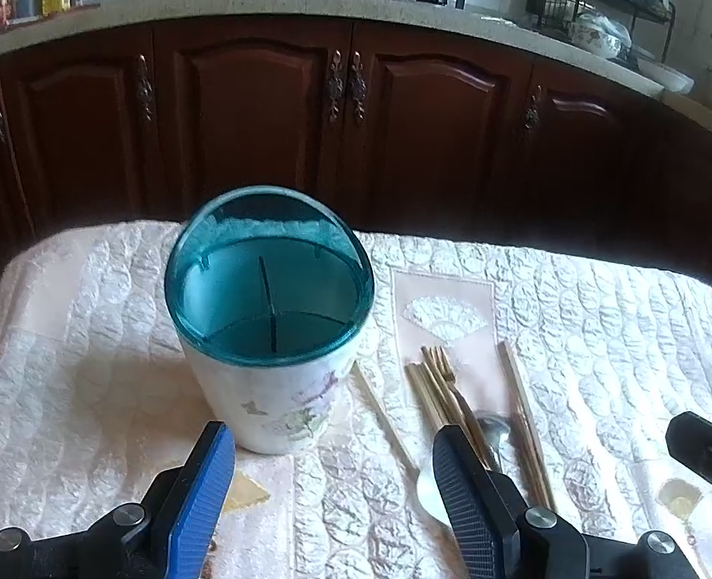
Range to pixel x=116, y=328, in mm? Roughly 315 mm from the viewpoint.
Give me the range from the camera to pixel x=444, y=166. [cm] About 94.0 cm from the camera.
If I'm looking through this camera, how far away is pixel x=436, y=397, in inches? About 12.8 in from the camera.
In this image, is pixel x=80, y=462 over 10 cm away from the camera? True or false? true
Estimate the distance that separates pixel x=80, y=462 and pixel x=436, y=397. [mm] My estimate is 270 mm.
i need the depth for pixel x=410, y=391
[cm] About 33.2 cm from the camera.
